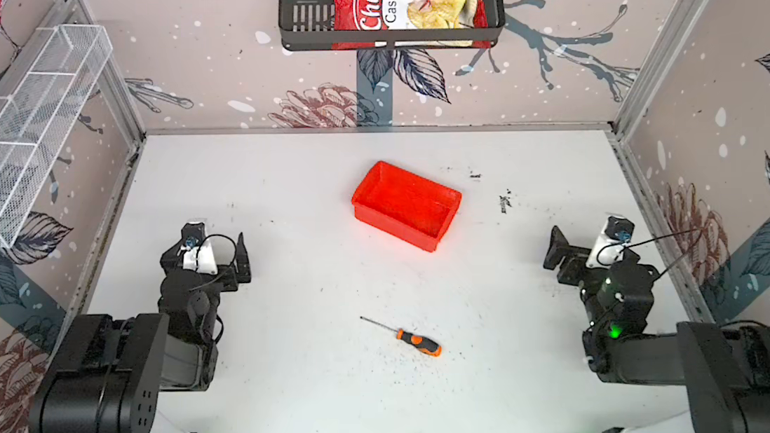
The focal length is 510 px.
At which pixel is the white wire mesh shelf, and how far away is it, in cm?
(36, 115), 82.7 cm
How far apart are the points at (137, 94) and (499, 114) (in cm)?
87.3
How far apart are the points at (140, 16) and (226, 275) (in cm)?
58.8
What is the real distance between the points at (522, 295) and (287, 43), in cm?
64.5
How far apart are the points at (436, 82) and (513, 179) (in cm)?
28.4
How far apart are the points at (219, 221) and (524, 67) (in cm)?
75.8
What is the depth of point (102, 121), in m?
1.142
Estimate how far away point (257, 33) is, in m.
1.084
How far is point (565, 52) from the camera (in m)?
1.126
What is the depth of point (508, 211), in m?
1.077
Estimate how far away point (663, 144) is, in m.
1.127
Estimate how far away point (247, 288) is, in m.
0.970
